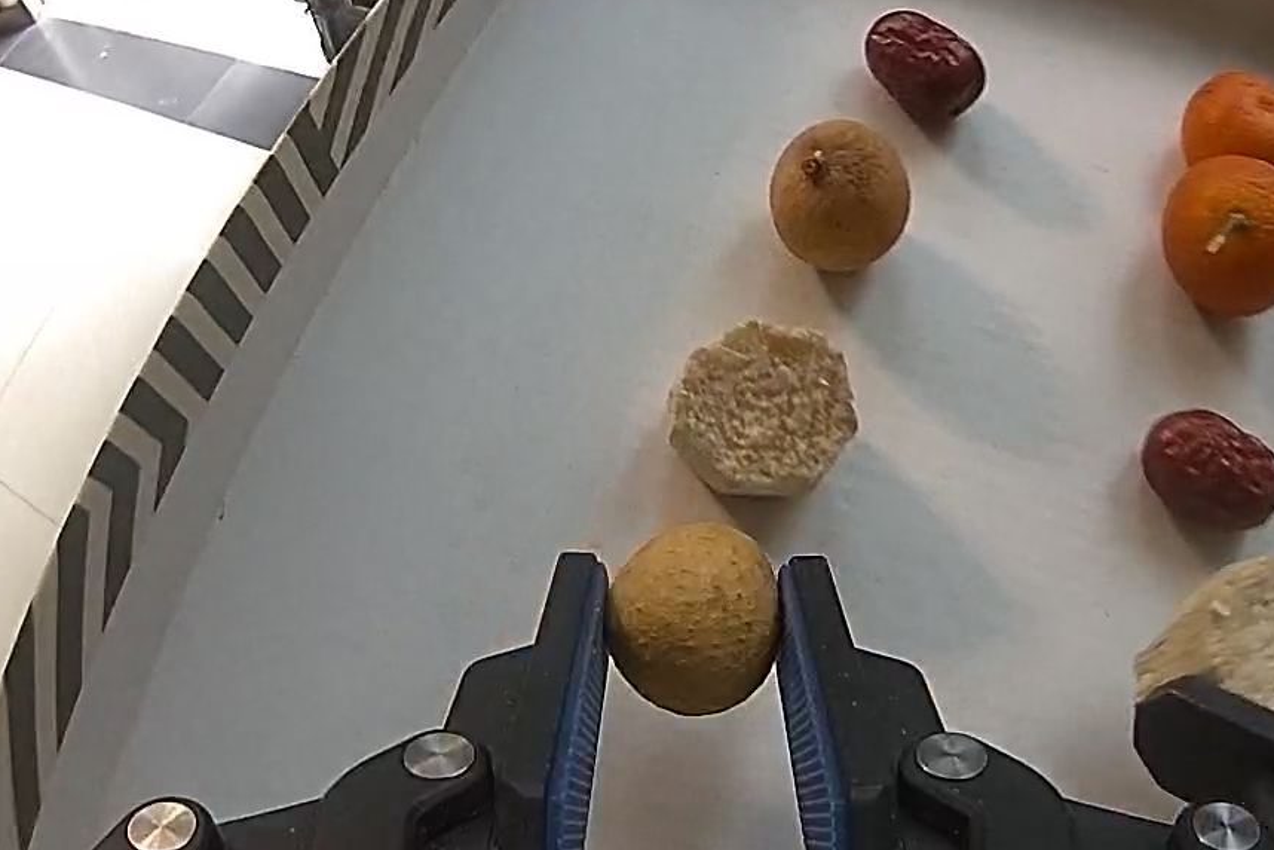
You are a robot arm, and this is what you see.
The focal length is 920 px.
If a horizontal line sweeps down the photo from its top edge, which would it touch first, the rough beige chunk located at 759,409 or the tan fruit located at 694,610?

The rough beige chunk

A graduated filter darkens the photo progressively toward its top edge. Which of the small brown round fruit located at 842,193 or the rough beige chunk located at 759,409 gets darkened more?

The small brown round fruit

